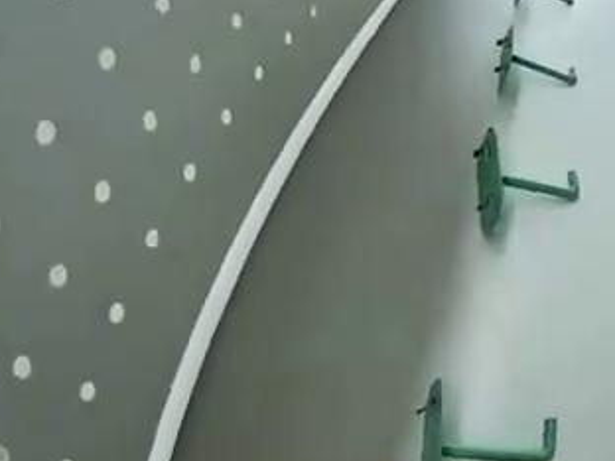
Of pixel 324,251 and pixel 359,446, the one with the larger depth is pixel 324,251.
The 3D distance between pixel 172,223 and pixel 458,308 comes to 4.0 in.
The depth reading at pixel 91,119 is 4.0 in.
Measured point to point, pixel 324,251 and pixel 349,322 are 1.3 in apart.
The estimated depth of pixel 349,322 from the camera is 5.7 in.
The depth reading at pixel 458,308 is 5.3 in.
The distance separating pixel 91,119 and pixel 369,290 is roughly 4.3 in.
